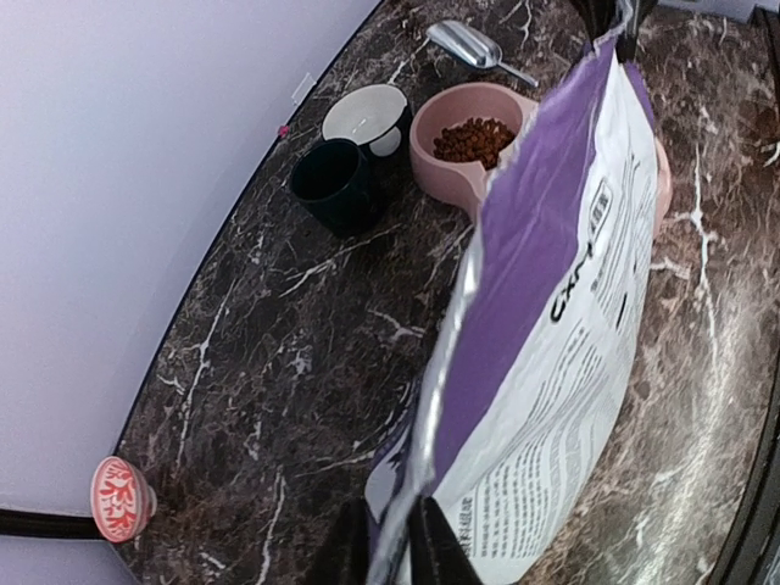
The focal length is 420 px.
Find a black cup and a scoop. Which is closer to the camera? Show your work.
Black cup: pixel (339, 206), depth: about 43.0 cm
Scoop: pixel (456, 37), depth: about 49.0 cm
Comparison: 43.0 < 49.0
Closer to the camera: black cup
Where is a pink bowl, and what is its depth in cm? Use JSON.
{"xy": [456, 183], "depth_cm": 42.0}
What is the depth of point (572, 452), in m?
0.17
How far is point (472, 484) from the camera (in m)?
0.12
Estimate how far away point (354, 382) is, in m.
0.42
